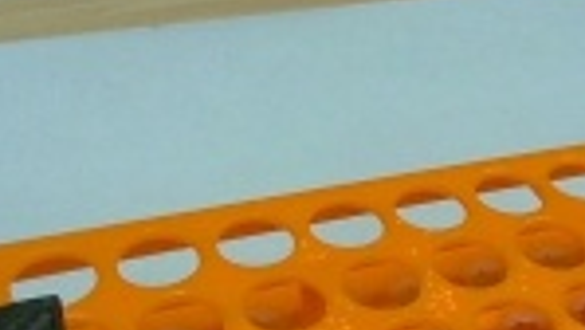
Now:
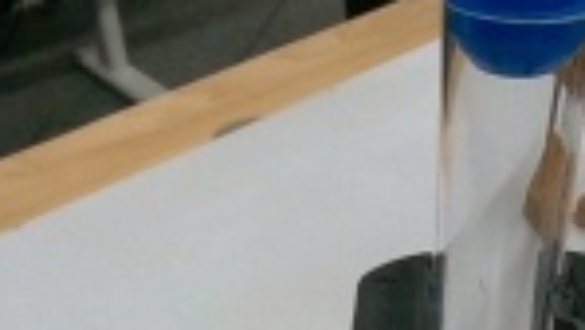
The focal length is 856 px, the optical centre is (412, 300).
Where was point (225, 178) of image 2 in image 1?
out of view
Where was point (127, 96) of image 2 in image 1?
hidden
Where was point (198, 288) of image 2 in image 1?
out of view
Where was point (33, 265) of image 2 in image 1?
[554, 11]
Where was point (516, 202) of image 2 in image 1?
moved
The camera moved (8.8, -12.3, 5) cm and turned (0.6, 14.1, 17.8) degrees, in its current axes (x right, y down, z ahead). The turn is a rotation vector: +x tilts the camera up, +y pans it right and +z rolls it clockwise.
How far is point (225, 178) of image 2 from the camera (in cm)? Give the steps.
Match in image 1: out of view, so can't triangulate
Depth by eye ≈ 43.4 cm
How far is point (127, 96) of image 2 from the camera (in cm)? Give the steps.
Match in image 1: hidden, so can't triangulate
Depth by eye ≈ 177.1 cm
